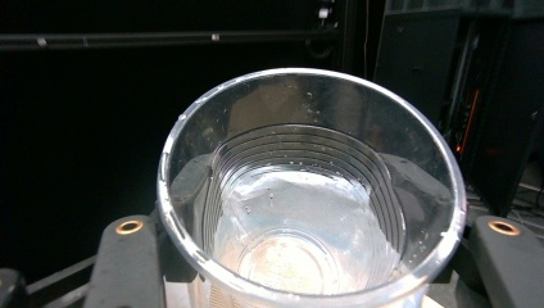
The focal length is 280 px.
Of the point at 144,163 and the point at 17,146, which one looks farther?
the point at 144,163

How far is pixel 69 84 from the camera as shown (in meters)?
0.741

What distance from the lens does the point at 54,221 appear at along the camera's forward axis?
810mm

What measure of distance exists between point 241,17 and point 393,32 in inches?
37.11

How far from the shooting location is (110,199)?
0.889 metres

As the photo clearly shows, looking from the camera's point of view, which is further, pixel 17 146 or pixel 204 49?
pixel 204 49

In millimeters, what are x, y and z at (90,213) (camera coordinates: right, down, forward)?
(-565, 187, 865)

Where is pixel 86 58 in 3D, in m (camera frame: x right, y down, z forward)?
(-0.499, -0.258, 0.747)

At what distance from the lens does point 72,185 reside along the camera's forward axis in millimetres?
813

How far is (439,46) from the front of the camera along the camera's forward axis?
137.6cm

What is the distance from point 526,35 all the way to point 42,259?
7.264 ft

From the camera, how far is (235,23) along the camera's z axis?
0.978 m

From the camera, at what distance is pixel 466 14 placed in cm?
137.2

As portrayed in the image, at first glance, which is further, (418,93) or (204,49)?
(418,93)

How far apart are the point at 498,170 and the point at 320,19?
1.302 meters

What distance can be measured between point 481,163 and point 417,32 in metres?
0.927

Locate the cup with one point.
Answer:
(308, 193)

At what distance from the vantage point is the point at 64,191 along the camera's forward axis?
0.806 meters
